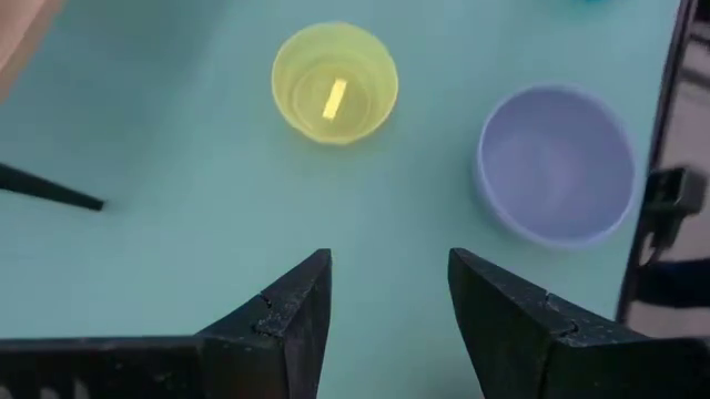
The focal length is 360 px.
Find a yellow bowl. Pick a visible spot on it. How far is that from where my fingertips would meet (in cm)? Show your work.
Where the fingertips would meet: at (391, 265), depth ≈ 11.0 cm
Yellow bowl: at (334, 82), depth ≈ 38.0 cm
Forward = object depth − fingertip depth = 38.0 − 11.0 = 27.0 cm
Right of the fingertips ≈ -3.5 cm
Down from the fingertips ≈ -14.7 cm
Straight-line distance = √(forward² + right² + down²) = √(27.0² + (-3.5)² + (-14.7)²) = 30.9 cm
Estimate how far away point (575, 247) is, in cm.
31.4
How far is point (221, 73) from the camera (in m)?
0.382
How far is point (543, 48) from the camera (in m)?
0.421
